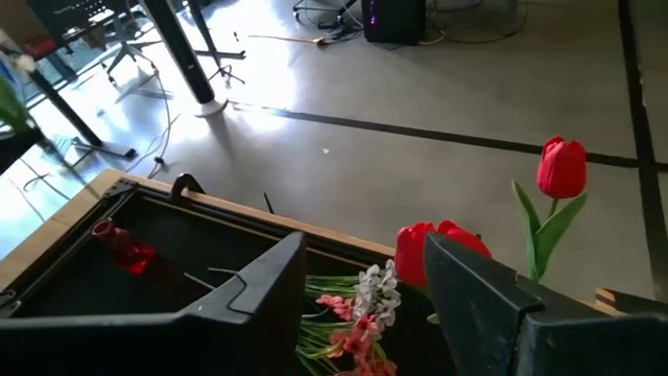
### For the red tulip located at x=562, y=167 and the red vase located at x=133, y=254 to be equally far from the camera by moving only the red tulip located at x=562, y=167, should the red tulip located at x=562, y=167 go away from the camera or toward the camera?
away from the camera

### Wedging a spacer between the red vase located at x=133, y=254 and the red tulip located at x=562, y=167, should it be placed just left or right of the red vase located at x=133, y=254 in the image?
right

### For someone facing the camera, would it be right to tell them the red vase located at x=133, y=254 is on their left compared to the red tulip located at x=562, y=167?
no

